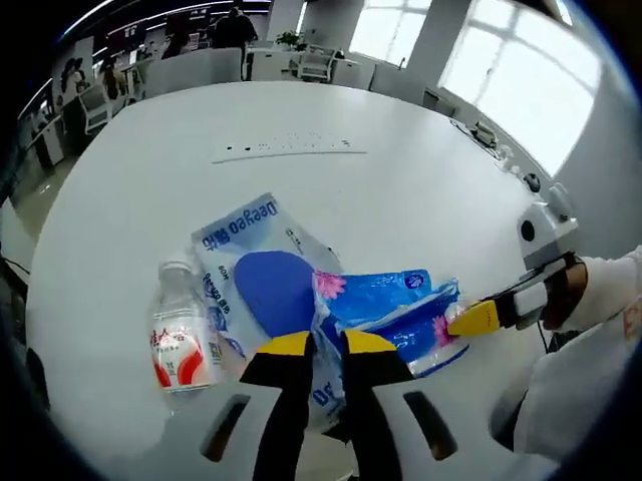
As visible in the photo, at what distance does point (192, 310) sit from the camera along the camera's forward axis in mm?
123

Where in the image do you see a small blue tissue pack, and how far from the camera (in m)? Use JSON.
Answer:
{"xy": [387, 300], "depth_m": 0.183}

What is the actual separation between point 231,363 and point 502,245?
0.514m

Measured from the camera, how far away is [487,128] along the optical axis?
1.001 metres

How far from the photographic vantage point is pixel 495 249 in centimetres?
32.8

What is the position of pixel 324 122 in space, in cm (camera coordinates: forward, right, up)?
(45.4, -0.7, 27.7)

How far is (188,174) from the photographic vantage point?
0.856ft

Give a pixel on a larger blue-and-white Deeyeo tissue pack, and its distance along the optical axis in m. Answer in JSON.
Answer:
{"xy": [252, 263], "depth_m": 0.193}

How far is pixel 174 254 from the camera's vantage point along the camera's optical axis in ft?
0.617

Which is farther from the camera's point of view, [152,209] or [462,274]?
[462,274]

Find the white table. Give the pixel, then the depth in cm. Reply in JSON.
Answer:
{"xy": [301, 110], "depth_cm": 47.8}

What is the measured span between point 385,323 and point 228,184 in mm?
257

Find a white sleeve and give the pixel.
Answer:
(601,301)

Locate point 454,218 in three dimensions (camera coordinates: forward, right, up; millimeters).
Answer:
(343, 238, 36)

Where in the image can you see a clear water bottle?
(183, 336)

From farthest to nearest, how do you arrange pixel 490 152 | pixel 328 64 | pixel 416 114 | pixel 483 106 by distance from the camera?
pixel 328 64, pixel 483 106, pixel 490 152, pixel 416 114

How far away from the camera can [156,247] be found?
186 millimetres

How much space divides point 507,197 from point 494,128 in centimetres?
176.6

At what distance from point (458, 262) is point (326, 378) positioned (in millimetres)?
256

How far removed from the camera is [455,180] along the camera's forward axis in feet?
1.476

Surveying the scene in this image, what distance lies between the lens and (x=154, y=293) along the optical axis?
15.8 cm

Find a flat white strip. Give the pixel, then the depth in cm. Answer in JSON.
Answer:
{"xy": [291, 149], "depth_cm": 34.7}

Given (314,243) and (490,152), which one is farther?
(490,152)
